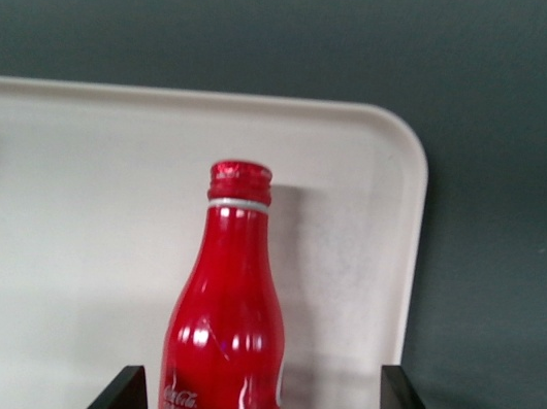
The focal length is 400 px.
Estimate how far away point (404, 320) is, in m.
0.186
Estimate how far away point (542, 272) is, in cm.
18.2
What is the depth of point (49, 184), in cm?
23.3
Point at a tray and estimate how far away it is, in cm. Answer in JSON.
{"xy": [78, 179], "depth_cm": 23.0}
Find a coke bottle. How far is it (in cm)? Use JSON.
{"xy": [221, 372], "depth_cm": 14.1}
